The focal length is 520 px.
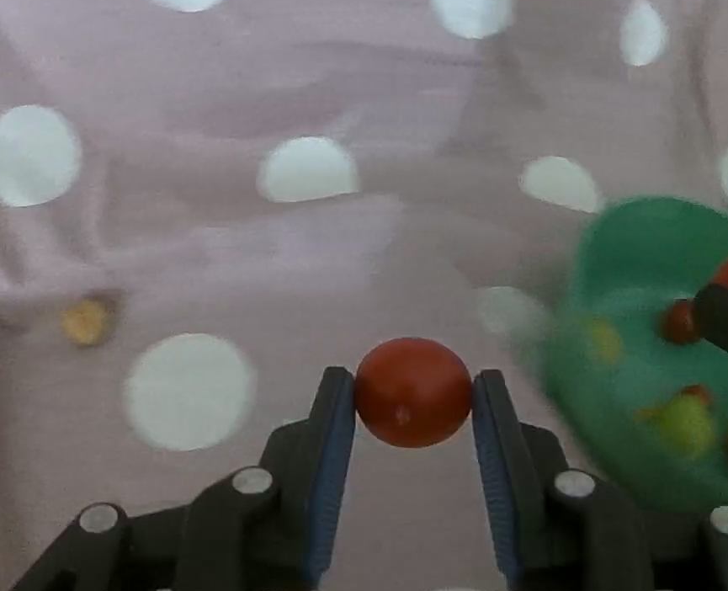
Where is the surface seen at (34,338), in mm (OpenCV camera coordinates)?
(-199, 29, 265)

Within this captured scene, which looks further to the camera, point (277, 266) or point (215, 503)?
point (277, 266)

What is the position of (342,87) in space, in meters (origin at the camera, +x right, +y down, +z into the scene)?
(-0.016, -0.142, 0.334)

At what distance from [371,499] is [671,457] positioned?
0.440 ft

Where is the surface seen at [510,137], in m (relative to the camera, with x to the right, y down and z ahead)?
(0.118, -0.128, 0.396)

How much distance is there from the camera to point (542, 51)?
36.0cm

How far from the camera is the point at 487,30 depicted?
331mm

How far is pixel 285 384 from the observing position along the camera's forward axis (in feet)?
0.886

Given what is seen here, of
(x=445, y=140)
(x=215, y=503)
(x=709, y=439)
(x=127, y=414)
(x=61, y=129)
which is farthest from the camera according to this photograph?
(x=445, y=140)

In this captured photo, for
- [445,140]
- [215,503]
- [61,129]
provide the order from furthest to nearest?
[445,140]
[61,129]
[215,503]

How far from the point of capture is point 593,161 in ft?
1.338

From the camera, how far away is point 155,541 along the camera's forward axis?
7.0 cm

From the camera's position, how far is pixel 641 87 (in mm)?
402

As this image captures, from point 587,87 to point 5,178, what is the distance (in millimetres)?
458

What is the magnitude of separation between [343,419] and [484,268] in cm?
21.8

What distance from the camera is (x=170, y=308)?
0.292m

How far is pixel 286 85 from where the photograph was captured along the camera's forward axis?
32.2 cm

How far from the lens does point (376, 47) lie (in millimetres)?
320

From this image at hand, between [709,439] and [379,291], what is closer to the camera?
[709,439]

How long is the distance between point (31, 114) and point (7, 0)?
3.12 inches

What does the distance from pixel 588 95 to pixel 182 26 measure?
1.104ft

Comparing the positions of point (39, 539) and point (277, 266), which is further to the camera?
point (277, 266)

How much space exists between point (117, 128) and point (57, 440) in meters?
0.200
